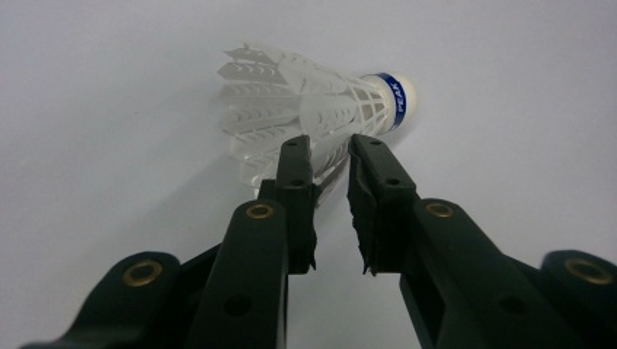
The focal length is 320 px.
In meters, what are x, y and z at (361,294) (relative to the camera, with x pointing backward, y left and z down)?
(-0.136, -0.023, 0.052)

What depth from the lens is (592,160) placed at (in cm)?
17.7

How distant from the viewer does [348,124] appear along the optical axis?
0.114 m

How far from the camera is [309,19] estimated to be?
158 millimetres

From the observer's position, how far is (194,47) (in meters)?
0.143

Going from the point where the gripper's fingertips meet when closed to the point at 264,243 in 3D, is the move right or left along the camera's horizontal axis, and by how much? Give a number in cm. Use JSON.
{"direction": "left", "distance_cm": 1.9}

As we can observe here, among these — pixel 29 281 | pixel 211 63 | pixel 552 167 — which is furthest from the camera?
pixel 552 167

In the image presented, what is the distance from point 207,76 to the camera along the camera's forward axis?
14.1 centimetres

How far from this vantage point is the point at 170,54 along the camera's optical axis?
0.140m

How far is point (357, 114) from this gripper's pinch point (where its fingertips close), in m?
0.025

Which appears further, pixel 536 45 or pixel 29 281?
pixel 536 45

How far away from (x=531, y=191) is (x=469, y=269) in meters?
0.139

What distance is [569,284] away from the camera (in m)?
0.057

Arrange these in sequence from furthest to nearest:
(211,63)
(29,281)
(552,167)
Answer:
(552,167), (211,63), (29,281)

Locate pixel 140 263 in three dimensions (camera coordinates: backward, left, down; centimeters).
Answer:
(-6.2, 3.3, 1.8)

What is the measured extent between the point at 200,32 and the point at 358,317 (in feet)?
0.478

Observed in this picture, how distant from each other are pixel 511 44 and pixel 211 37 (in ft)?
0.549

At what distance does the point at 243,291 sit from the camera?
0.178ft

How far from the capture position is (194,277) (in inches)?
2.69

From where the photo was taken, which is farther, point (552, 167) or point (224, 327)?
point (552, 167)

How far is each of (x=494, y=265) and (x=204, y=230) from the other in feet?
0.341

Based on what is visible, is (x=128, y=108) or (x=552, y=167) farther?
(x=552, y=167)

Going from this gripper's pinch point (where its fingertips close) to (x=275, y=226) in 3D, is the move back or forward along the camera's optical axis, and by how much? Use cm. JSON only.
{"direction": "back", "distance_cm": 4.1}

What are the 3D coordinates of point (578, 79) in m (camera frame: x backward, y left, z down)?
(-0.187, -0.161, -0.057)

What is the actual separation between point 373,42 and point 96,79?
0.425ft

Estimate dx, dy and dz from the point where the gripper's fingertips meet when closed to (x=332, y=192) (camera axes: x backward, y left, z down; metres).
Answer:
(-0.028, -0.001, 0.006)

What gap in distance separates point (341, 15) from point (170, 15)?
0.083m
